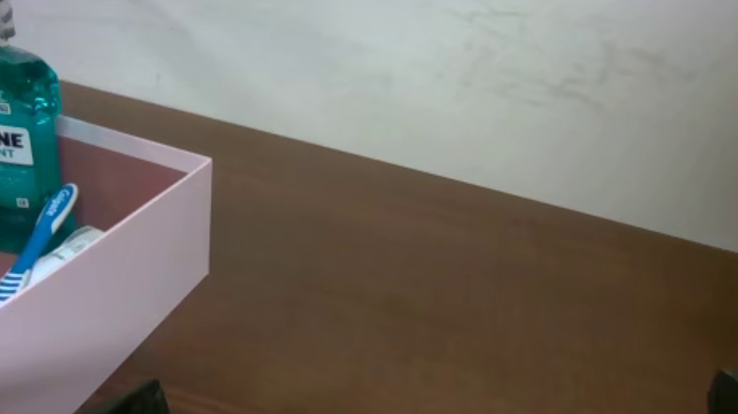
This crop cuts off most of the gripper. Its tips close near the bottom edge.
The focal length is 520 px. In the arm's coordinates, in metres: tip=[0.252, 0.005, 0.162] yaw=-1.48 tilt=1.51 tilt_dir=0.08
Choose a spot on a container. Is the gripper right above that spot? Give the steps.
Container: pixel (87, 282)
Where the gripper would land: below the image
Gap right in the image ≈ -0.139 m
Gap up in the image ≈ 0.134 m
Image right, in the arm's axes = (cos(yaw), sin(yaw)) = (cos(-1.48), sin(-1.48)) = (0.091, -0.996)
Image up, in the arm's axes = (-sin(yaw), cos(yaw)) = (0.996, 0.091)
Move = gap right * image right + gap up * image up = -0.139 * (0.091, -0.996) + 0.134 * (0.996, 0.091) = (0.121, 0.151) m
Goal = tip + move = (0.252, 0.005) + (0.121, 0.151) = (0.373, 0.156) m
Length of the move = sqrt(0.121^2 + 0.151^2) = 0.193 m
Lined up (within 0.02 m)? 0.193 >= 0.02, so no
